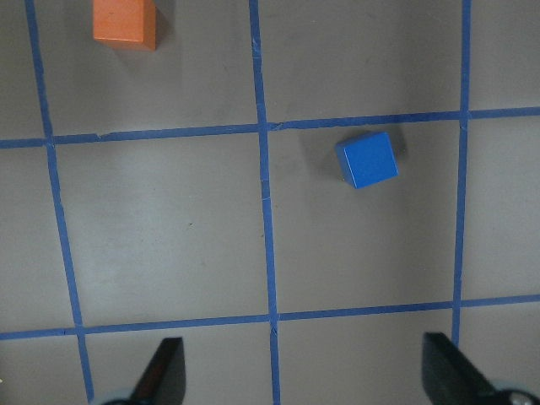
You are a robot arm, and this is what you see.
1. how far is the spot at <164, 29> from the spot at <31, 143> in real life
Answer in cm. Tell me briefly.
Taking depth into account, the spot at <31, 143> and the spot at <164, 29> are 20.0 cm apart.
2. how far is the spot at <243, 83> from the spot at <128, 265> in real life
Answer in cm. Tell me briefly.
Taking depth into account, the spot at <128, 265> and the spot at <243, 83> are 25.8 cm apart.
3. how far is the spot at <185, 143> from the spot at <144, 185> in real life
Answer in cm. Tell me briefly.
Taking depth into account, the spot at <144, 185> and the spot at <185, 143> are 6.9 cm apart.
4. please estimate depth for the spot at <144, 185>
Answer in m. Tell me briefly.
The camera sees the spot at <144, 185> at a depth of 0.462 m.
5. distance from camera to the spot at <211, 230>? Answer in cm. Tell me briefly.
The camera sees the spot at <211, 230> at a depth of 47.6 cm.
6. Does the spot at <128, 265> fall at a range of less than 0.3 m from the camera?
No
